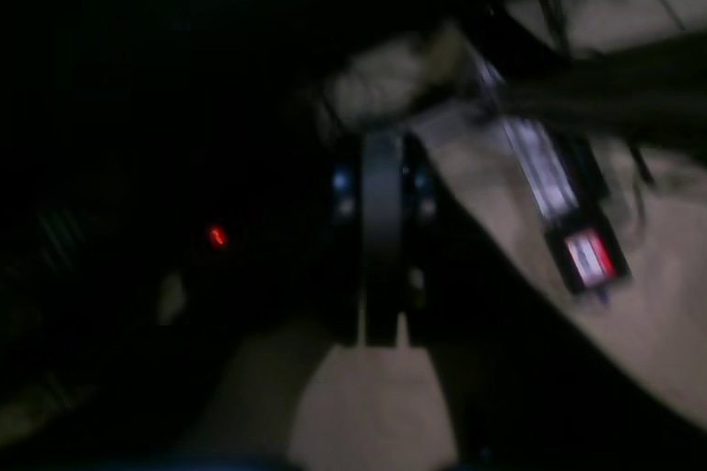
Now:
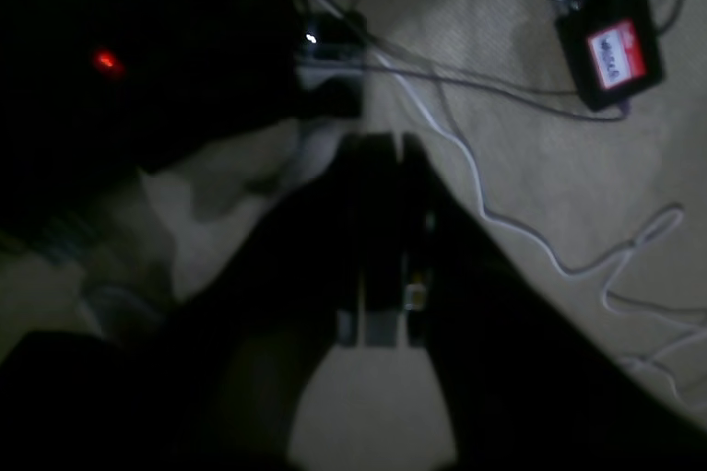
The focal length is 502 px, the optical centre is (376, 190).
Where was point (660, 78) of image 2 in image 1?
[627, 275]
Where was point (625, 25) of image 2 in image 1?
[591, 232]
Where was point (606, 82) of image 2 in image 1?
[586, 278]
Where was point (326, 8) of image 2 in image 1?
[376, 211]
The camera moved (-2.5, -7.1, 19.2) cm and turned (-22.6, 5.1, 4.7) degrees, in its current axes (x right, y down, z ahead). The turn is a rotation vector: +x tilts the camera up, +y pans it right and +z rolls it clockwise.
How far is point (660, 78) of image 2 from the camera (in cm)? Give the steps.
In image 1: (627, 275)
Lens distortion: small
Corrected for the turn = (627, 275) rotated by (22.6, -5.1, -4.7) degrees = (575, 56)
Shift in x = 575 - 660 = -85 px
Pixels from centre = 575 - 376 = 199 px
Depth = (focal length * move right - pixels from centre * move ahead) / shift = (502 * (-2.5) - 199 * 19.2) / (-85) = (-1255 - 3820.8) / (-85) = -5075.8 / (-85) = 59.7 cm
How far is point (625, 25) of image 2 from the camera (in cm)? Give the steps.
In image 1: (591, 232)
Lens distortion: small
Corrected for the turn = (591, 232) rotated by (22.6, -5.1, -4.7) degrees = (544, 14)
Shift in x = 544 - 625 = -81 px
Pixels from centre = 544 - 376 = 168 px
Depth = (focal length * move right - pixels from centre * move ahead) / shift = (502 * (-2.5) - 168 * 19.2) / (-81) = (-1255 - 3225.6) / (-81) = -4480.6 / (-81) = 55.3 cm
